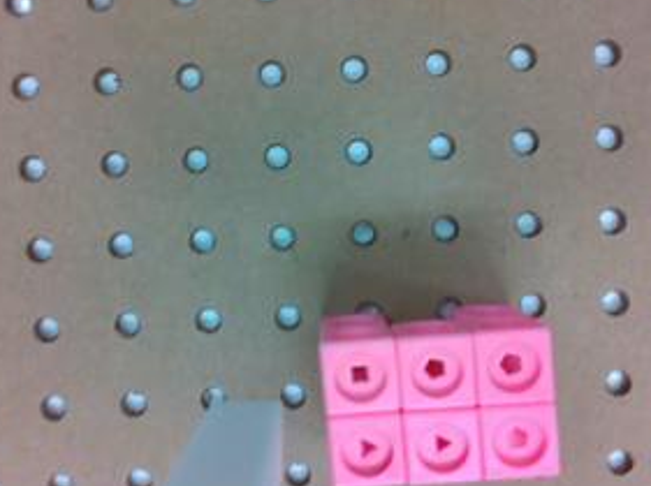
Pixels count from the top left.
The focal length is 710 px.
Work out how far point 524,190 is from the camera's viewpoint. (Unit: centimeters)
Roughly 21.5 centimeters
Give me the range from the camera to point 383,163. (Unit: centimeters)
Roughly 21.5 centimeters
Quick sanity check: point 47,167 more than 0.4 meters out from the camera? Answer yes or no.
No
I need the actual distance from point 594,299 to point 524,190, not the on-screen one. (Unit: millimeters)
Roughly 39 millimeters
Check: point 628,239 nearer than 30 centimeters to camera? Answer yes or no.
Yes
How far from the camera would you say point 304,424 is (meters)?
Roughly 0.222 meters
